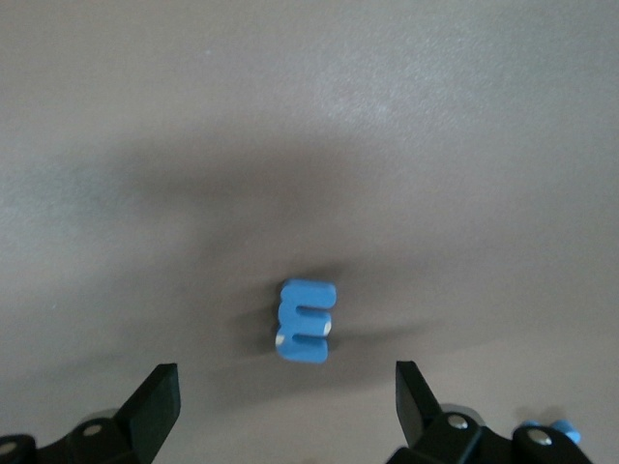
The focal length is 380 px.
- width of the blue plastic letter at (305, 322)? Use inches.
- 1 inch
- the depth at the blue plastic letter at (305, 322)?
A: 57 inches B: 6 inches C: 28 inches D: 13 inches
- B: 6 inches
